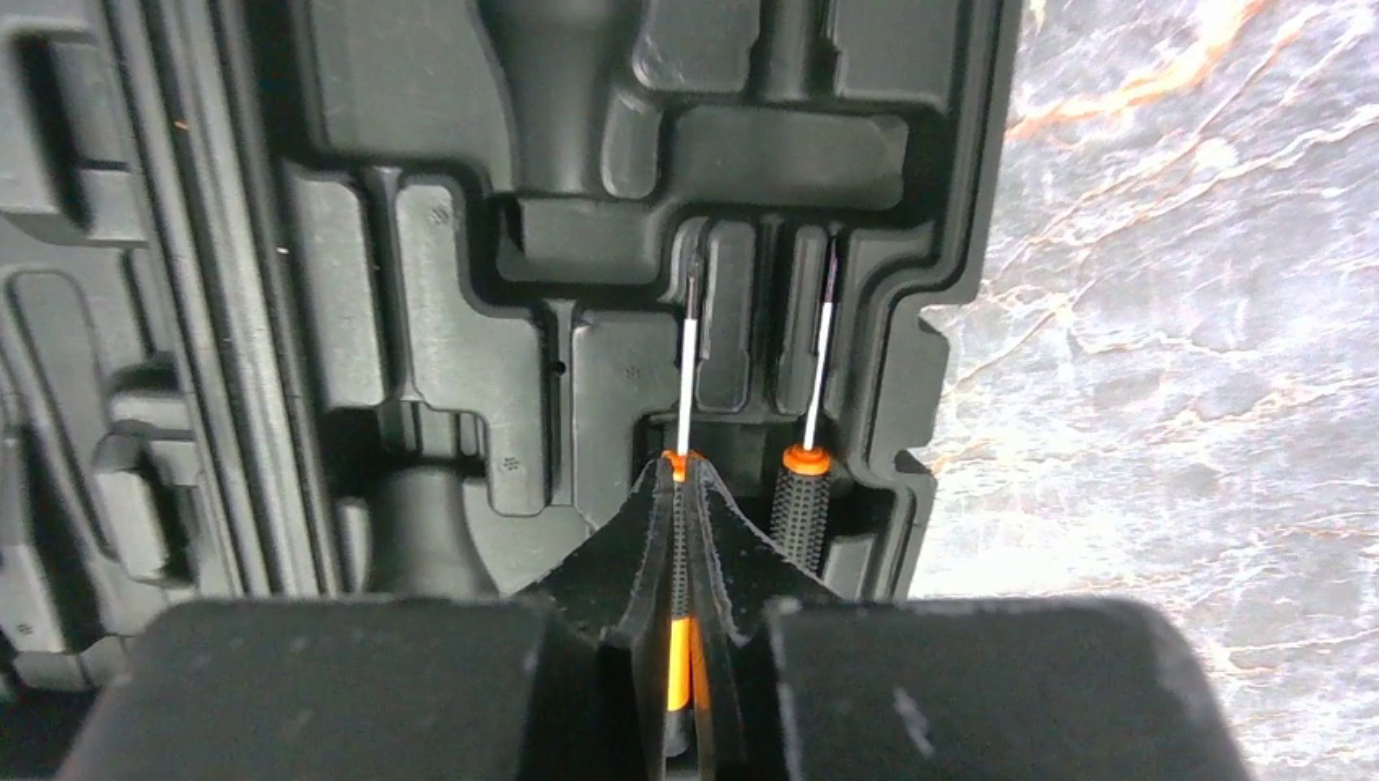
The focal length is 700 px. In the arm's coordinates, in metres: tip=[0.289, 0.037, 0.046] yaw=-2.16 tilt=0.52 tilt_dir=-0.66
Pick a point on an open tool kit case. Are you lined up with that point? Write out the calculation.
Open tool kit case: at (405, 244)
Spot straight below the gripper: (678, 441)
Gap right in the picture ≈ -0.056 m
Gap up in the picture ≈ 0.047 m
Picture right, in the arm's axes = (cos(yaw), sin(yaw)) = (cos(-2.16), sin(-2.16)) = (-0.556, -0.831)
Picture up, in the arm's axes = (-sin(yaw), cos(yaw)) = (0.831, -0.556)
Move = gap right × picture right + gap up × picture up = -0.056 × (-0.556, -0.831) + 0.047 × (0.831, -0.556) = (0.070, 0.020) m
Target = tip + move = (0.289, 0.037) + (0.070, 0.020) = (0.359, 0.057) m
Length of the move = √(0.070² + 0.020²) = 0.073 m
Lined up (within 0.02 m)? 0.073 ≥ 0.02, so no
